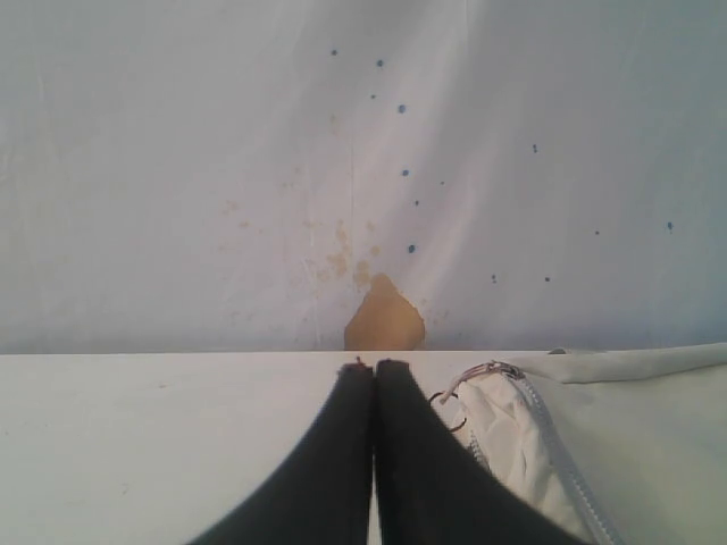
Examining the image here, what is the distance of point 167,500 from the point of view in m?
0.468

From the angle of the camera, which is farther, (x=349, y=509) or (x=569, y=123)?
(x=569, y=123)

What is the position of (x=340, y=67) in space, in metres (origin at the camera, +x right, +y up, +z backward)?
(-0.026, 0.221, -0.687)

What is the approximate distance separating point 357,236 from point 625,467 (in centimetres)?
46.0

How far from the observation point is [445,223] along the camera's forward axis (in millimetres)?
730

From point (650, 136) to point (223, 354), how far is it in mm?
609

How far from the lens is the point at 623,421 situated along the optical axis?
0.353 m

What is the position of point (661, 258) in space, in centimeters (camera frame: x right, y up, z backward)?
(39.3, -1.4, -73.8)

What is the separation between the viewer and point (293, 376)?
26.86 inches

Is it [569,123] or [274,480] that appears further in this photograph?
[569,123]

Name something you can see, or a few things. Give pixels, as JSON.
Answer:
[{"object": "zipper pull ring", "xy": [449, 412]}]

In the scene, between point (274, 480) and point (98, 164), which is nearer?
point (274, 480)

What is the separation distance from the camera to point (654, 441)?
34.4 centimetres

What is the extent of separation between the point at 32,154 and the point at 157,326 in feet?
0.891

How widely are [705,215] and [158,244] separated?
71.3cm

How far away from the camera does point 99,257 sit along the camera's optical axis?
75.6 cm

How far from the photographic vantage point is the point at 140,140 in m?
0.714

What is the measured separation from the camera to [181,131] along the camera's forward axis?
2.330 ft
